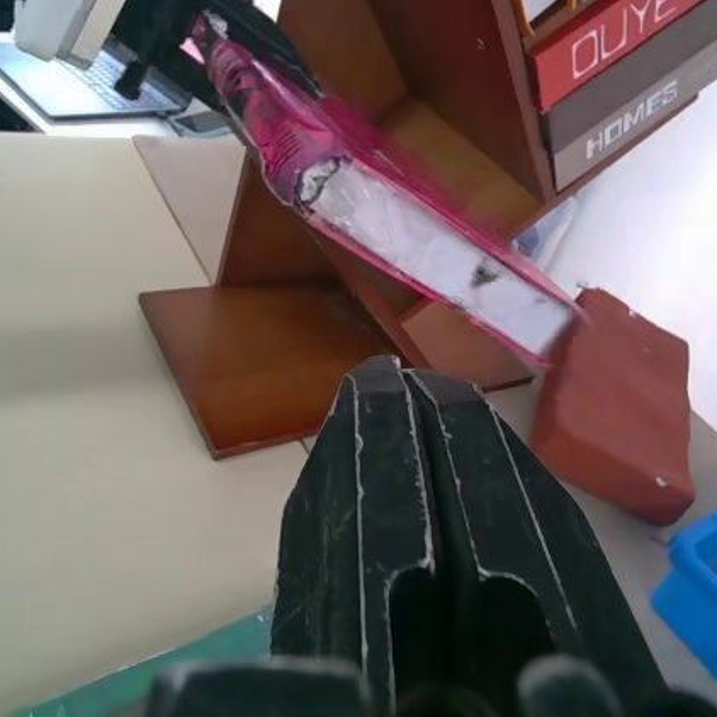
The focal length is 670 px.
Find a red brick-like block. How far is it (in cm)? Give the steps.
Position in the image: (614, 410)
Edges: (551, 369), (689, 438)
Apparent span = √((689 - 551)² + (438 - 369)²) = 154 px
Physical span ≈ 11.9 cm
Depth = focal length × physical span / apparent span = 670 × 11.9 / 154 = 51.8 cm
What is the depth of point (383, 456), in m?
0.069
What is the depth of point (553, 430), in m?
0.491
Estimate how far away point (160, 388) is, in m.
0.442
